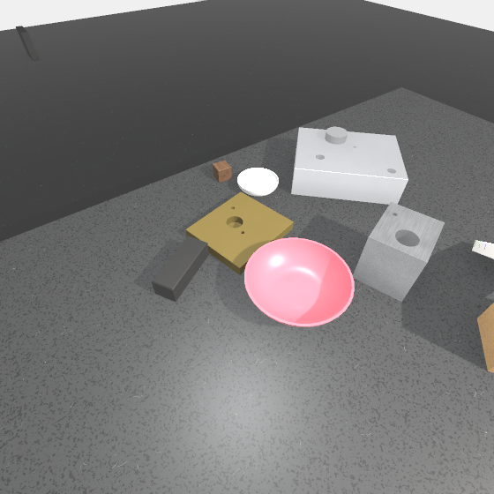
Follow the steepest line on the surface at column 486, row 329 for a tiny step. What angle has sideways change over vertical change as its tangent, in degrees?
0°

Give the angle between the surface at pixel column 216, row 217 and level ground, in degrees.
0°

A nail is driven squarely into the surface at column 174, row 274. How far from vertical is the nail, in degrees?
0°

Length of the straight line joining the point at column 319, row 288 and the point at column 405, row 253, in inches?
4 inches

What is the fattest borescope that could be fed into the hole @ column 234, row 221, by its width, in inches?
1 inch

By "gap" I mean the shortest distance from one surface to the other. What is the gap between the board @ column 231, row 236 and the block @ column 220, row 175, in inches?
2 inches

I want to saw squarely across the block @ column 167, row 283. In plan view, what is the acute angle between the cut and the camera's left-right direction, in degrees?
24°

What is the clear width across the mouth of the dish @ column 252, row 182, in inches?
3 inches

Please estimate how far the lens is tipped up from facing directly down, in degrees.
42°

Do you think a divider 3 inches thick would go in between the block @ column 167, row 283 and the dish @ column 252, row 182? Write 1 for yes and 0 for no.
1

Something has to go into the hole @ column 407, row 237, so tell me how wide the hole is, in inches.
1 inch

